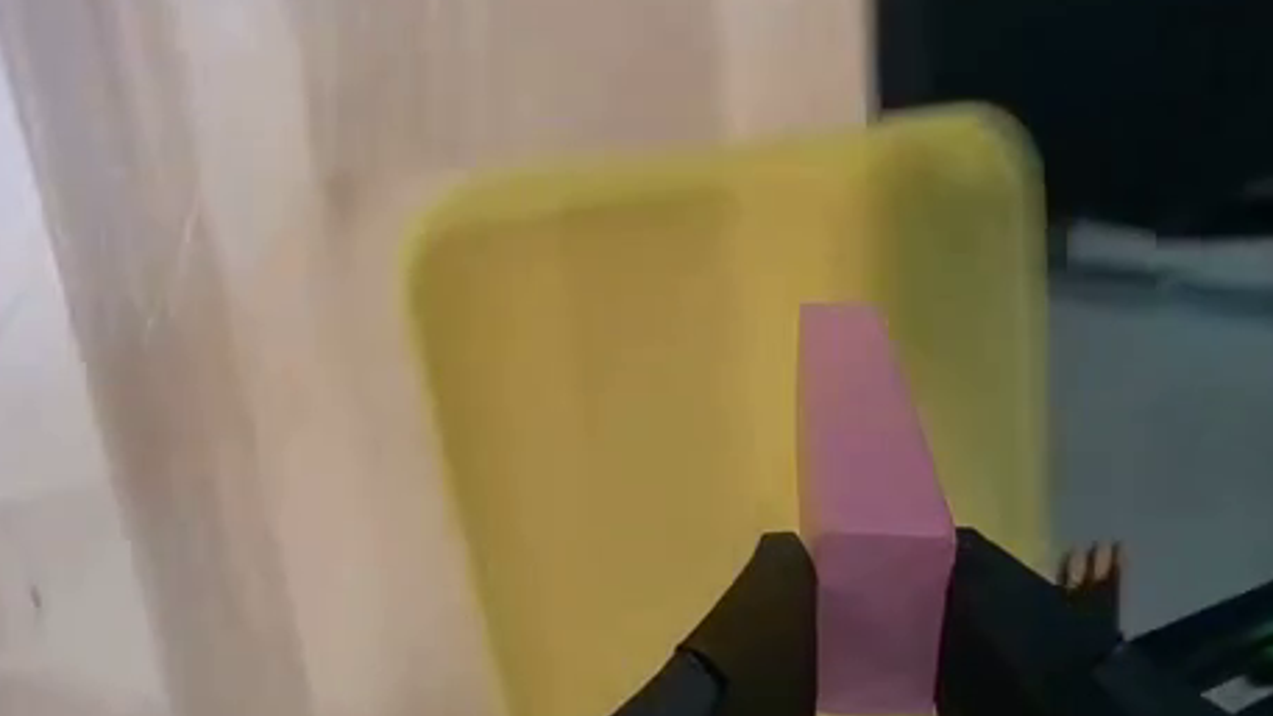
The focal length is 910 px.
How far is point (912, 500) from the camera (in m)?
0.099
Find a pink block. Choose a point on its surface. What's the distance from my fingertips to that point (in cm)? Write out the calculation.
Where the fingertips would meet: at (845, 584), depth: about 11.0 cm
Pink block: at (870, 508), depth: about 9.6 cm
Ahead = object depth - fingertip depth = 9.6 - 11.0 = -1.4 cm
Right of the fingertips: about 0.1 cm
Down from the fingertips: about -1.0 cm
Total distance = sqrt(ahead^2 + right^2 + down^2) = sqrt((-1.4)^2 + 0.1^2 + (-1.0)^2) = 1.7 cm
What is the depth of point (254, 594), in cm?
19.3
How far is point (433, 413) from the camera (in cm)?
20.2
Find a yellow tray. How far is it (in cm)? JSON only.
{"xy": [672, 419], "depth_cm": 23.1}
